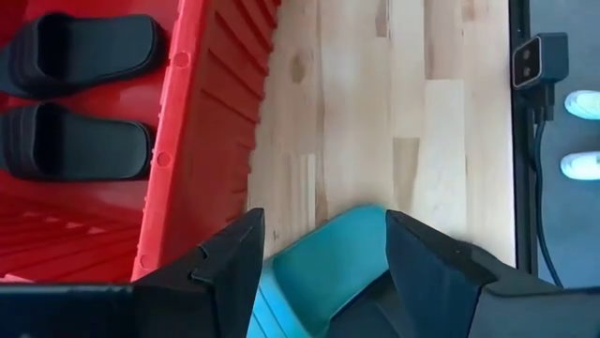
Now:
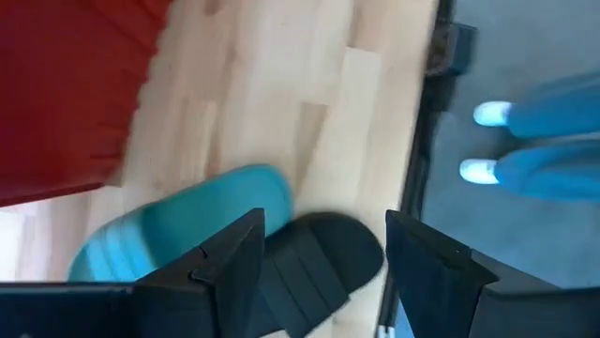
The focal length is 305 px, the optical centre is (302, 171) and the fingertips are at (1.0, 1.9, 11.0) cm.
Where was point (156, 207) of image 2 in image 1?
[279, 258]
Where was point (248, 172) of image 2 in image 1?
[354, 214]
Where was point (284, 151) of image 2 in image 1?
[385, 188]
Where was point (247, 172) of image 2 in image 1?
[354, 214]
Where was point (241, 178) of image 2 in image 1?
[349, 221]
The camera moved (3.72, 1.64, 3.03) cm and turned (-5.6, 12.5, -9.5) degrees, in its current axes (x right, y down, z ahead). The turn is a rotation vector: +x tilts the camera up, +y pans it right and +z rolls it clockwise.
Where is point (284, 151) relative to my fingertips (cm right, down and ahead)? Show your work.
Same point in image 1: (385, 188)
Lens distortion: small
Without the rotation = (385, 188) rotated by (5.6, -12.5, 9.5) degrees = (315, 166)
Parallax in x = 315 − 284 = 31 px
Pixels from centre = 315 − 302 = 13 px
Depth = (focal length × move right − pixels from centre × move ahead) ÷ parallax = (305 × 3.72 − 13 × 3.03) ÷ 31 = (1134.6 − 39.39) ÷ 31 = 1095.21 ÷ 31 = 35.3 cm
Right of the camera = (x − centre x) × depth ÷ focal length = (284 − 302) × 35.3 ÷ 305 = -2.1 cm
Down from the camera = (y − centre y) × depth ÷ focal length = (151 − 171) × 35.3 ÷ 305 = -2.3 cm
From the fingertips = (right, down, depth) − fingertips = (-2.1, -2.3, 35.3) − (1.0, 1.9, 11.0) = (-3.1, -4.2, 24.3) cm
Between the fingers? no
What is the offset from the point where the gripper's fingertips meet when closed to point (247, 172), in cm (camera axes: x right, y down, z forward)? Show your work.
Same point in image 1: (354, 214)
Lens distortion: small
Without the rotation = (354, 214) rotated by (5.6, -12.5, 9.5) degrees = (282, 186)
Parallax in x = 282 − 247 = 35 px
Pixels from centre = 282 − 302 = -20 px
Depth = (focal length × move right − pixels from centre × move ahead) ÷ parallax = (305 × 3.72 − (-20) × 3.03) ÷ 35 = (1134.6 − (-60.6)) ÷ 35 = 1195.2 ÷ 35 = 34.1 cm
Right of the camera = (x − centre x) × depth ÷ focal length = (247 − 302) × 34.1 ÷ 305 = -6.1 cm
Down from the camera = (y − centre y) × depth ÷ focal length = (172 − 171) × 34.1 ÷ 305 = 0.1 cm
From the fingertips = (right, down, depth) − fingertips = (-6.1, 0.1, 34.1) − (1.0, 1.9, 11.0) = (-7.1, -1.8, 23.1) cm
Between the fingers? no
